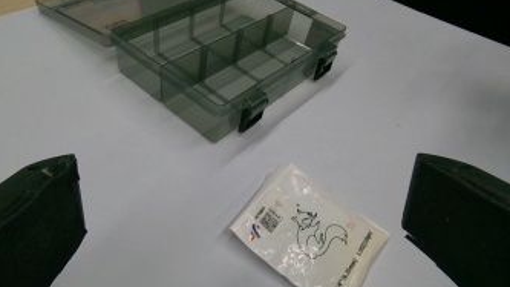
[request] Planning a pinch grasp: is the packet narrower than the 60 millimeters finger gap?
[reply] No
[request] What's the distance from my viewpoint to the packet? No need to be exact.
[reply] About 223 millimeters
